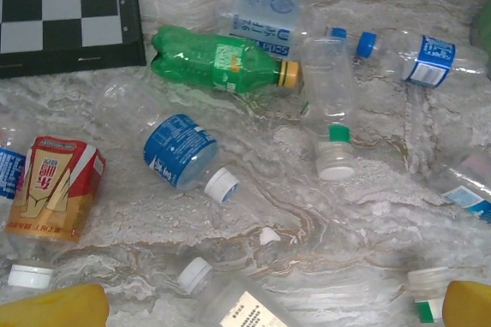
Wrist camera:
- Would the gripper have to move left or right to meet the blue-capped bottle located at (410, 52)?
- right
- Exercise: find the lateral displacement from the fingertips to the red-and-orange-labelled bottle located at (54, 192). Don't use digits.
- left by one hundred eighty-seven millimetres
- In this image, how far are the gripper's fingertips from the green bottle located at (222, 56)? Don't use digits.
- three hundred fourteen millimetres
- The blue-labelled bottle located at (179, 150), relative to the gripper: left side or right side?
- left
- Work out how far left or right the chequered board located at (60, 13) is from the claw. Don't use digits.
- left by two hundred thirty-eight millimetres
